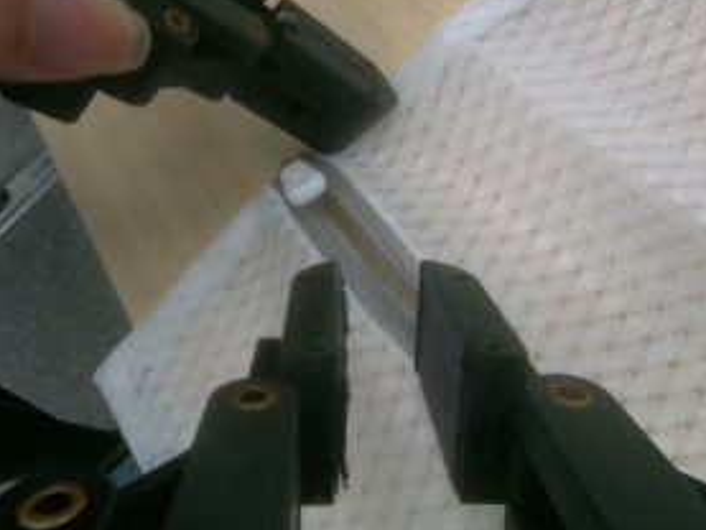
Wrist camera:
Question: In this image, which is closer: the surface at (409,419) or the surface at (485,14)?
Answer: The surface at (409,419)

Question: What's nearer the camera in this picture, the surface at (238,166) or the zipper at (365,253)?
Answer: The zipper at (365,253)

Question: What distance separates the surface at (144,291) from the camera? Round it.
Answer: ~18 cm

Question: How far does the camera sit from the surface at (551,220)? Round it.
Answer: ~14 cm

